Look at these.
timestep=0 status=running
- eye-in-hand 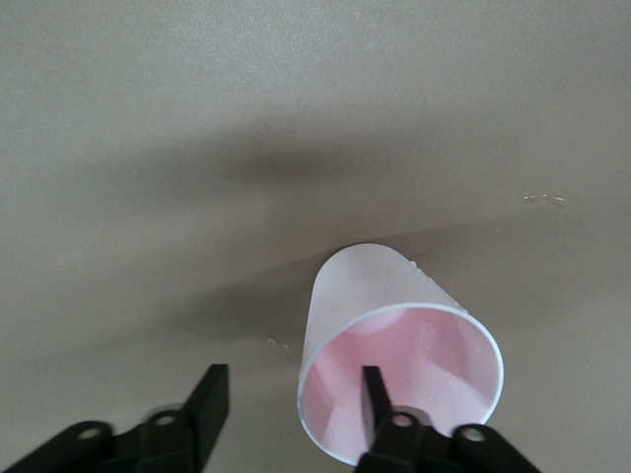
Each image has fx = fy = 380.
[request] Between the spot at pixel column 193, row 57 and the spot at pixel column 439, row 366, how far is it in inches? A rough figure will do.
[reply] 7 in
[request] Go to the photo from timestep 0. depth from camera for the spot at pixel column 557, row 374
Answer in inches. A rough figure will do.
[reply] 10 in
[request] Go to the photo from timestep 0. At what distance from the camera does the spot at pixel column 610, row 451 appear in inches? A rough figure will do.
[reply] 11 in
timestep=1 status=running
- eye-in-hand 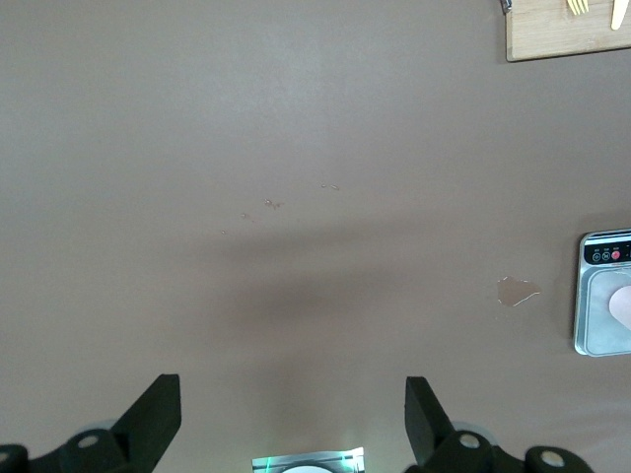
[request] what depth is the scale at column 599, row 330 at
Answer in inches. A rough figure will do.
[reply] 23 in
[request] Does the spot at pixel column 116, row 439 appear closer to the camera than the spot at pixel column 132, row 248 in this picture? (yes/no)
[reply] yes
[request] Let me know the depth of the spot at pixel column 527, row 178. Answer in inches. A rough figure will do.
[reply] 22 in
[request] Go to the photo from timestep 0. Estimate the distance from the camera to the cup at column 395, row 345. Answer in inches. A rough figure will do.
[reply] 8 in
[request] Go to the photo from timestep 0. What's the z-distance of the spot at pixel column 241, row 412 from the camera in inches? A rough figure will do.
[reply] 9 in
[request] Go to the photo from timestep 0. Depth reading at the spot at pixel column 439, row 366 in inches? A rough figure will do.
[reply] 7 in
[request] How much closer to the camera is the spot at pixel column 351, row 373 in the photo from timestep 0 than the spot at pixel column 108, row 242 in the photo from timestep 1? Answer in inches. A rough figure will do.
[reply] 15 in
